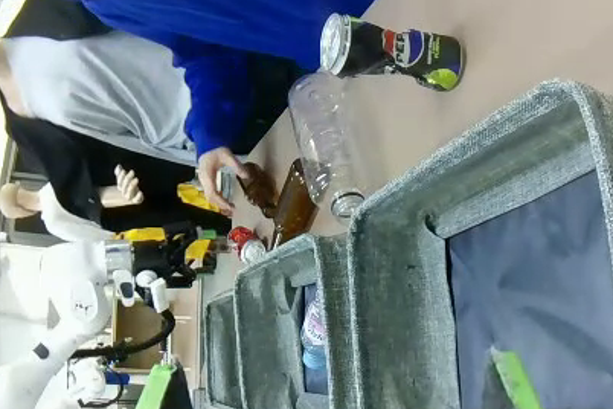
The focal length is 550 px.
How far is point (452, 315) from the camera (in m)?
0.486
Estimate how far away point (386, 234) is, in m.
0.513
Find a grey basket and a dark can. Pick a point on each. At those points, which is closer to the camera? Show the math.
Grey basket: pixel (566, 132), depth ≈ 34.0 cm
Dark can: pixel (356, 46), depth ≈ 46.8 cm
Compare the depths: 34.0 < 46.8
Closer: grey basket
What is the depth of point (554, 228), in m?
0.378
